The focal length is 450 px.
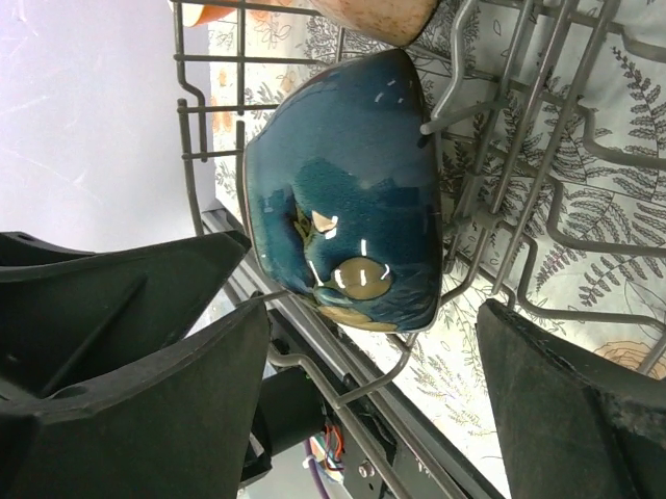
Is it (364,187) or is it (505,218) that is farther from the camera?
(505,218)

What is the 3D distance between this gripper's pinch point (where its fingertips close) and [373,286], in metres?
0.011

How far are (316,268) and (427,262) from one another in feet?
0.128

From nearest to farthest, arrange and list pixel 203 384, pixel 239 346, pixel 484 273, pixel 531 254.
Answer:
pixel 203 384
pixel 239 346
pixel 531 254
pixel 484 273

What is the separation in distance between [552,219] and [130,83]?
0.473 meters

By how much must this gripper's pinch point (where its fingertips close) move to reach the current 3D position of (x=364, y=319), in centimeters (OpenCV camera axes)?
(-0.1, 0.7, 2.5)

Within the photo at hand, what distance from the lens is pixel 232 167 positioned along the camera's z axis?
0.483m

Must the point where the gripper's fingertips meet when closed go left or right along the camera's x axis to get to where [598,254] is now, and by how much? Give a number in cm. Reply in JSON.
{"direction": "right", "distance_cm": 9.3}

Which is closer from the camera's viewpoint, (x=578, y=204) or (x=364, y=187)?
(x=364, y=187)

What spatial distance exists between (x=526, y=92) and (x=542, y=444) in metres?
0.143

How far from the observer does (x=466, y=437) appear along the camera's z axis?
262mm

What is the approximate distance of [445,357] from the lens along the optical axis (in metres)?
0.262

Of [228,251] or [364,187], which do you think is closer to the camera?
[364,187]

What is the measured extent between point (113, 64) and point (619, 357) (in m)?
0.519

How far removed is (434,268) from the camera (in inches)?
6.09

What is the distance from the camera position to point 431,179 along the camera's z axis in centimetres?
14.6

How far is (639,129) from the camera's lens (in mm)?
148

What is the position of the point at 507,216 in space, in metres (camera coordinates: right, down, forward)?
(0.082, -0.015, 0.204)

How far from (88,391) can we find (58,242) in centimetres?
53.7

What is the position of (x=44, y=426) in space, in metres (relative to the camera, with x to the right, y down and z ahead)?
(-0.032, 0.020, 0.052)

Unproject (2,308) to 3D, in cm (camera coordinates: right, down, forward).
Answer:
(-11.2, 2.0, 16.3)

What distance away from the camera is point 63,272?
0.165 m

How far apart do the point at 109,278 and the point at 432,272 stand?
0.116 metres

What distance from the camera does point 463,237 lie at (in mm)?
229

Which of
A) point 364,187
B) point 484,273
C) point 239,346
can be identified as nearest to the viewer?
point 239,346

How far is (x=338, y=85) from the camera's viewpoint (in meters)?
0.163

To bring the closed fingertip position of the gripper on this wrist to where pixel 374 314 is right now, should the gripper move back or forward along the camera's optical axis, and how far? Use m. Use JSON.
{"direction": "forward", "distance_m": 0.020}
